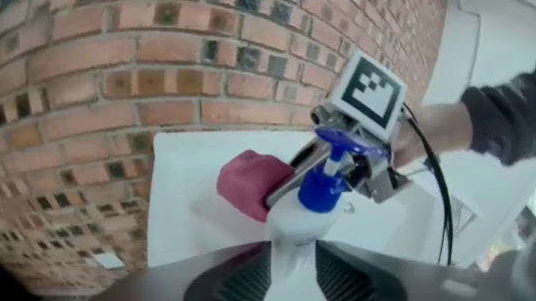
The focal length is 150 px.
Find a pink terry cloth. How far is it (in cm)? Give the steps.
Location: (250, 175)
Opposite edges: (235, 207), (266, 154)
Span in pixels = √((266 - 235)² + (207 - 154)²) = 61 px
True span ≈ 7.3 cm
Distance from the camera = focal length · true span / span in pixels = 150 · 7.3 / 61 = 18.0 cm
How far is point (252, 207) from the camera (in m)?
0.166
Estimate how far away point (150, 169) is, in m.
0.276
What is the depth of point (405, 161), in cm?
15.6
